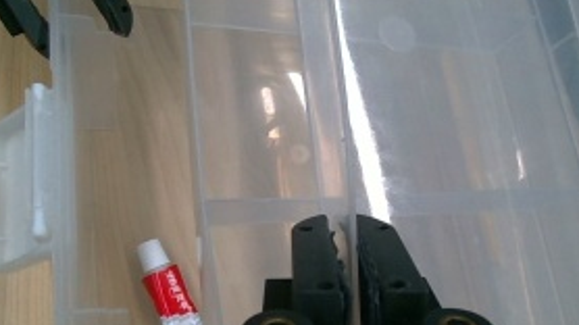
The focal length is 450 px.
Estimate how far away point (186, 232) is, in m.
0.278
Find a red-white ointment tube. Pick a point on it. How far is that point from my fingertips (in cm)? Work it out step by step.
Where the fingertips would meet: pixel (336, 247), depth ~ 11.2 cm
Red-white ointment tube: pixel (163, 280), depth ~ 24.5 cm
Forward = object depth - fingertip depth = 24.5 - 11.2 = 13.3 cm
Right of the fingertips ~ -8.3 cm
Down from the fingertips ~ 2.6 cm
Distance = sqrt(forward**2 + right**2 + down**2) = sqrt(13.3**2 + (-8.3)**2 + 2.6**2) = 15.9 cm
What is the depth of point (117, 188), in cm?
27.3
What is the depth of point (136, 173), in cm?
27.9
